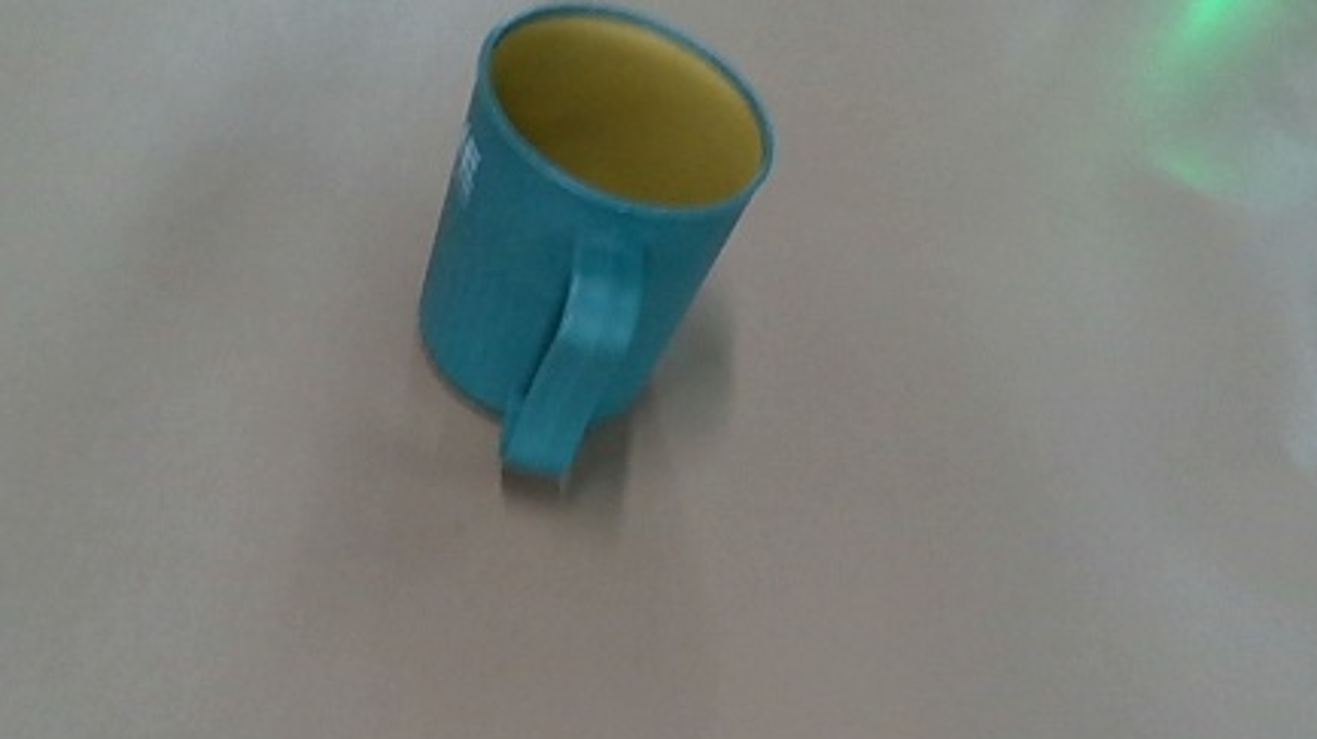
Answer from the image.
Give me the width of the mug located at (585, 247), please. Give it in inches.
2.8in.
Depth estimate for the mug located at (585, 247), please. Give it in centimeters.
28.7cm.
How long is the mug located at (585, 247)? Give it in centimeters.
11.9cm.
